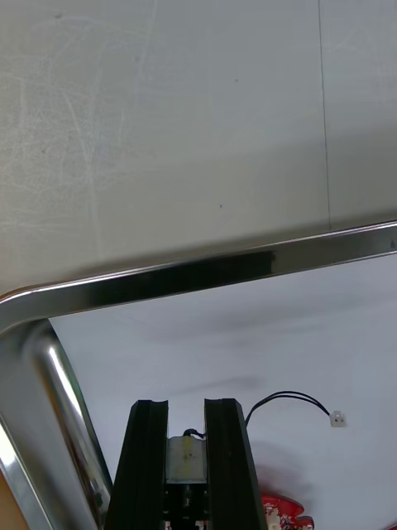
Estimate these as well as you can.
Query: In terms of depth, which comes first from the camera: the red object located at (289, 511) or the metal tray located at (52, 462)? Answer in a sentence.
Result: That's the metal tray.
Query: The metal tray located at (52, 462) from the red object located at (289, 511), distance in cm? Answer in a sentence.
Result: It's about 12.4 cm.
